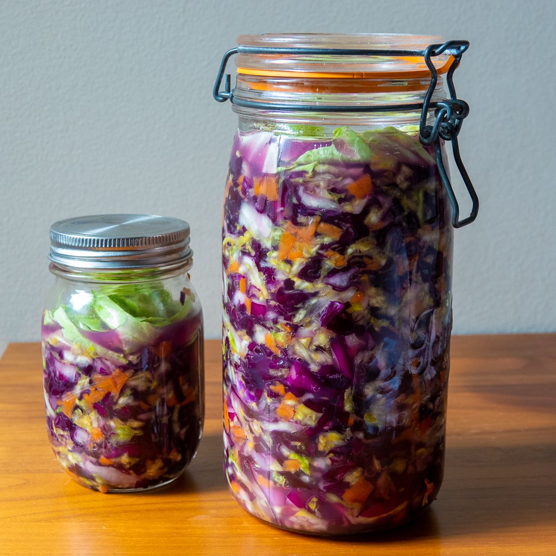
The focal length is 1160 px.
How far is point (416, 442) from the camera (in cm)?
58.4
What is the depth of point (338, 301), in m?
0.55
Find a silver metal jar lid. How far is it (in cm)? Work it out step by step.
Pixel: (119, 242)
Opposite edges: (50, 243), (188, 241)
Span in pixels = √((188 - 50)² + (243 - 241)²) = 138 px
True span ≈ 7.2 cm
Distance = focal length · true span / span in pixels = 1160 · 7.2 / 138 = 60.5 cm
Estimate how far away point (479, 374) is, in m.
0.81
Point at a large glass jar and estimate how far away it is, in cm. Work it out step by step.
Pixel: (334, 289)
Opposite edges: (331, 35), (337, 532)
Span in pixels = √((337 - 331)² + (532 - 35)²) = 497 px
True span ≈ 24.0 cm
Distance = focal length · true span / span in pixels = 1160 · 24.0 / 497 = 56.0 cm
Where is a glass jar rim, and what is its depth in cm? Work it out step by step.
Pixel: (341, 63)
Opposite edges: (239, 55), (452, 58)
Span in pixels = √((452 - 239)² + (58 - 55)²) = 213 px
True span ≈ 10.0 cm
Distance = focal length · true span / span in pixels = 1160 · 10.0 / 213 = 54.5 cm
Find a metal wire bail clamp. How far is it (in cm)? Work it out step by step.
Pixel: (428, 134)
Opposite edges: (226, 54), (459, 129)
Span in pixels = √((459 - 226)² + (129 - 54)²) = 245 px
True span ≈ 11.6 cm
Distance = focal length · true span / span in pixels = 1160 · 11.6 / 245 = 54.9 cm
